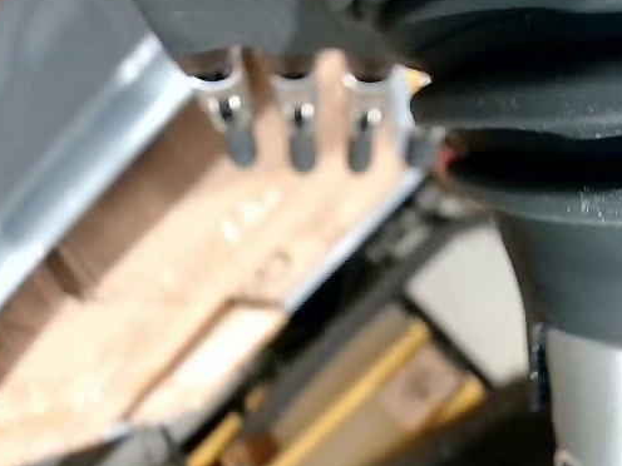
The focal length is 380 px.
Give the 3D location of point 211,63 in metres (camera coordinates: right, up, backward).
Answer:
(-0.028, 0.048, -0.110)

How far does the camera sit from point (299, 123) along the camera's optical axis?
147 millimetres

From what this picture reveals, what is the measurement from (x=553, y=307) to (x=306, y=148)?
11.3 cm

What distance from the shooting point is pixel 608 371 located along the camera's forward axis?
0.243 feet

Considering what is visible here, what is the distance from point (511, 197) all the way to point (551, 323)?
0.035 meters

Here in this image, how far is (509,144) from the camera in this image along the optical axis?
69 millimetres

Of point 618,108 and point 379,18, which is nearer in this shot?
point 618,108

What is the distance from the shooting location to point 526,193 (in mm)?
62

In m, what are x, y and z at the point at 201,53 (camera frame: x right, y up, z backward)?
(-0.029, 0.048, -0.103)

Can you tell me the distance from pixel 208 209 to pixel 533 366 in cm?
22.2

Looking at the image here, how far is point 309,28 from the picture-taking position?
0.093 m

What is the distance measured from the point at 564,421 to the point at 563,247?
50mm

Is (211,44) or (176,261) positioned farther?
(176,261)

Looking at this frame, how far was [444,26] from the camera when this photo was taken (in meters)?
0.062

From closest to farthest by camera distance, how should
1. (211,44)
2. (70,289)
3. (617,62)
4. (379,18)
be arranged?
1. (617,62)
2. (379,18)
3. (211,44)
4. (70,289)

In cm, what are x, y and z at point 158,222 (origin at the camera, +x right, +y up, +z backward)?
(-10.0, 0.7, -25.1)

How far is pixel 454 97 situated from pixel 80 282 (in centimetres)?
26.9

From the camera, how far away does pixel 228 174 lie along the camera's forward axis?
25.8cm

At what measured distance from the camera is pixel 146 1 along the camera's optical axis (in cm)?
8.6

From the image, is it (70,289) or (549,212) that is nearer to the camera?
(549,212)

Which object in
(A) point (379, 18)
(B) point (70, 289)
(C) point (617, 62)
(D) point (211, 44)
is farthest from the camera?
(B) point (70, 289)

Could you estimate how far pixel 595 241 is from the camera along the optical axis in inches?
2.51
